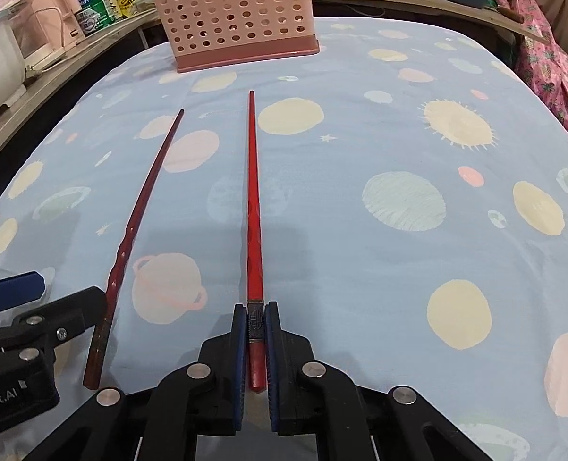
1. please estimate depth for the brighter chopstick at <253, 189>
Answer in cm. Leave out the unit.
17.1
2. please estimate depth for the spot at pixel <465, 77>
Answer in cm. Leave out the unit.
24.7
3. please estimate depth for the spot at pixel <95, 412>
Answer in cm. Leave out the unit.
4.9
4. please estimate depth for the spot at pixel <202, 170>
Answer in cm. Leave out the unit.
19.4
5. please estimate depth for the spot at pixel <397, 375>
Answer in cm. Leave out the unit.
10.4
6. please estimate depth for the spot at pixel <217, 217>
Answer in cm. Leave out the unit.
16.6
